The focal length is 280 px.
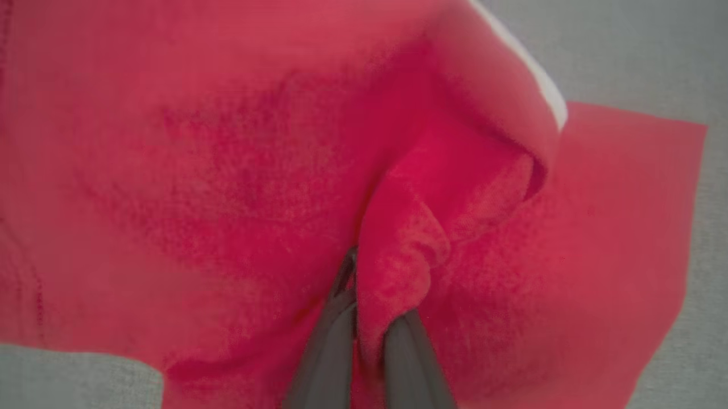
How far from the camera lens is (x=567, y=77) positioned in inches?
5.19

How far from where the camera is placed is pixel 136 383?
0.439ft

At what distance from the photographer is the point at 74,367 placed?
5.52 inches

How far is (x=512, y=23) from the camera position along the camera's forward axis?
14.0 centimetres

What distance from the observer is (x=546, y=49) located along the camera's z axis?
13.6 centimetres

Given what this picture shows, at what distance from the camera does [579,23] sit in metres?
0.137

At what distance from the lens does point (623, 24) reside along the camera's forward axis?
0.440ft
